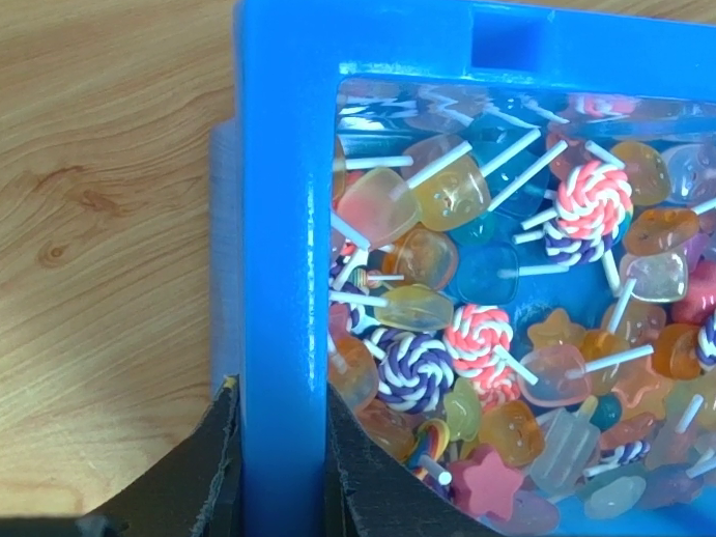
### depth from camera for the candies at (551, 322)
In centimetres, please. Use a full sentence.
The candies at (551, 322) are at a depth of 23.4 cm.

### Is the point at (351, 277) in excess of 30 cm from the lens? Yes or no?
No

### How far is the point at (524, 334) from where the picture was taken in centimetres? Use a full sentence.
Relative to the camera, the point at (524, 334) sits at a depth of 23.2 cm.

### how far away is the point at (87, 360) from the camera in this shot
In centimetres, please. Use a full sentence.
Seen from the camera, the point at (87, 360) lies at a depth of 19.7 cm.

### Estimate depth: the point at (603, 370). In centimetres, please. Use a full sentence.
The point at (603, 370) is at a depth of 24.1 cm.

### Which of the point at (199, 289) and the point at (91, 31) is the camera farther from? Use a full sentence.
Depth comparison of the point at (199, 289) and the point at (91, 31): the farther is the point at (199, 289).

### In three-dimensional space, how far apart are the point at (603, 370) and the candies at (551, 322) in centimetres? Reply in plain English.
Straight-line distance, the point at (603, 370) to the candies at (551, 322): 2.7 cm.

